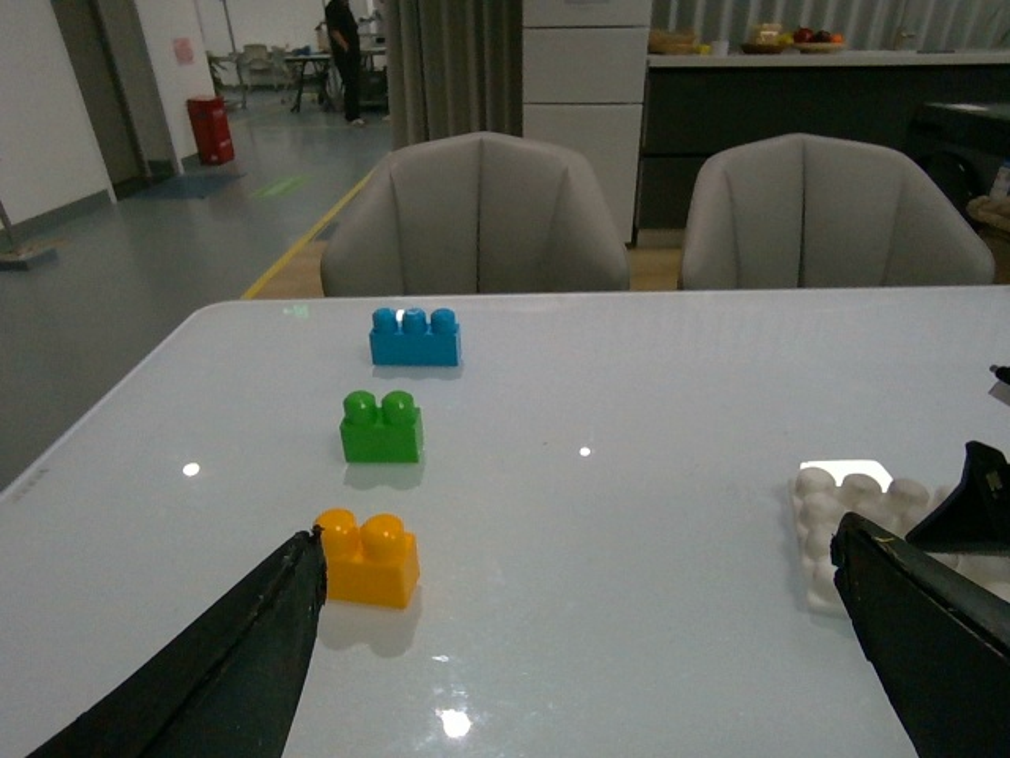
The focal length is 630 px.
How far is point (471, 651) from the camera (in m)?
0.386
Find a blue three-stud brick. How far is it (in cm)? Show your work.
Position in the image: (414, 337)
Edges: (370, 337), (458, 337)
Size in the image = 458 − 370 = 88 px
Real size ≈ 9.8 cm
Depth = focal length × real size / size in the image = 630 × 9.8 / 88 = 70.2 cm
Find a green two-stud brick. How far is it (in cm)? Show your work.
Position in the image: (384, 427)
Edges: (340, 427), (420, 427)
Size in the image = 420 − 340 = 80 px
Real size ≈ 6.7 cm
Depth = focal length × real size / size in the image = 630 × 6.7 / 80 = 52.8 cm
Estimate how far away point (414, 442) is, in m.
0.533
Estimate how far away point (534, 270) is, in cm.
104.8
